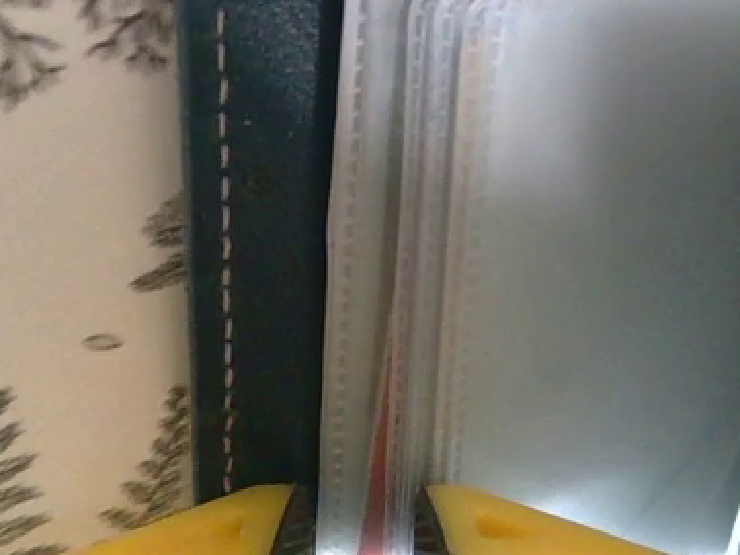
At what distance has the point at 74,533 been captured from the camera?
0.086 meters

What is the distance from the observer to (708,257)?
102 millimetres

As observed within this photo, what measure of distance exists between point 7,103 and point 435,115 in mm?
38

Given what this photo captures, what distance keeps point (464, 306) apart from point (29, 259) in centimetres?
4.4

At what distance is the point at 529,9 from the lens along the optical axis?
2.87 inches

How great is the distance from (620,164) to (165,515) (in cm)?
6.4

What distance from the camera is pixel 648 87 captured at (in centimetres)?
8.5

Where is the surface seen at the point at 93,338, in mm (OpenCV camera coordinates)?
(-27, 6, 77)

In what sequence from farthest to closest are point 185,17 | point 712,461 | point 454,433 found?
point 712,461, point 454,433, point 185,17

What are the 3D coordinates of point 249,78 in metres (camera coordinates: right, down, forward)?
(-0.011, -0.018, 0.070)

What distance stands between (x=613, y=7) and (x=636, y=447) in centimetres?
6.1

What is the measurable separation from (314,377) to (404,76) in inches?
1.30

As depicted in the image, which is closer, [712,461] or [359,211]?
[359,211]

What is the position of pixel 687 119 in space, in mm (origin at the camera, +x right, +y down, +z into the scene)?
(36, -18, 90)

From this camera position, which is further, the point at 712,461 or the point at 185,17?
the point at 712,461

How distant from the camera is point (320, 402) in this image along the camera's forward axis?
87mm

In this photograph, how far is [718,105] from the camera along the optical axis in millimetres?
91

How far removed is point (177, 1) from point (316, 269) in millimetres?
29

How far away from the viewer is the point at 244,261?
0.254 ft

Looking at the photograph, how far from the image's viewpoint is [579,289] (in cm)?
9.3

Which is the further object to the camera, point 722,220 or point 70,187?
point 722,220

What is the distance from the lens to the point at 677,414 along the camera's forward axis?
0.113m

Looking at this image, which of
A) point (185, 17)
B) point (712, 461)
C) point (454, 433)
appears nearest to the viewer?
point (185, 17)
